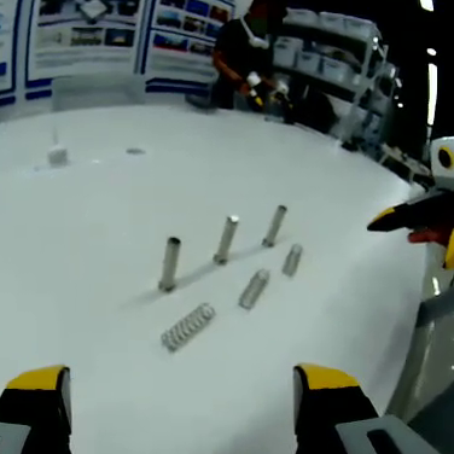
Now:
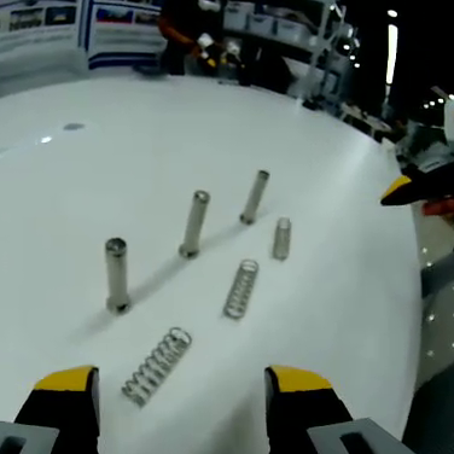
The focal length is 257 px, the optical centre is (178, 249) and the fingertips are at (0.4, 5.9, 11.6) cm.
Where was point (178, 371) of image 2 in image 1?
[201, 336]
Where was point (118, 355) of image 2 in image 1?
[159, 320]
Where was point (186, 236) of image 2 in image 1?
[219, 248]
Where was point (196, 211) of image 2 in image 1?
[228, 230]
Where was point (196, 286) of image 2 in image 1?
[222, 283]
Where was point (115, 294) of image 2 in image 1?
[165, 278]
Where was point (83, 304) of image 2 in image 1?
[134, 286]
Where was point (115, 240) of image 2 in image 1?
[172, 239]
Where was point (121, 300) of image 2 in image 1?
[169, 283]
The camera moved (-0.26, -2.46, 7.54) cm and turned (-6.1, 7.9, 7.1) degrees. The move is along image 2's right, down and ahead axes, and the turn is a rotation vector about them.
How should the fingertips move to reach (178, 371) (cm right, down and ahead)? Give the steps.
In image 1: (201, 336)
Lens distortion: too large to triangulate
Depth by eye ≈ 14.3 cm
Right of the camera ≈ 0.1 cm
Down from the camera ≈ 7.4 cm
Offset = (right, down, depth) − fingertips = (0.1, 7.4, 14.3) − (0.4, 5.9, 11.6) = (-0.3, 1.5, 2.7) cm
If I closed now, would that point be between the fingertips? no
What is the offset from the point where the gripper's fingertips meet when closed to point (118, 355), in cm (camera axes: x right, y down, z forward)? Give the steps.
In image 1: (159, 320)
Lens distortion: too large to triangulate
Depth by eye ≈ 14.5 cm
Right of the camera ≈ -3.6 cm
Down from the camera ≈ 6.5 cm
Offset = (right, down, depth) − fingertips = (-3.6, 6.5, 14.5) − (0.4, 5.9, 11.6) = (-4.0, 0.6, 2.9) cm
If I closed now, would that point be between the fingertips? no
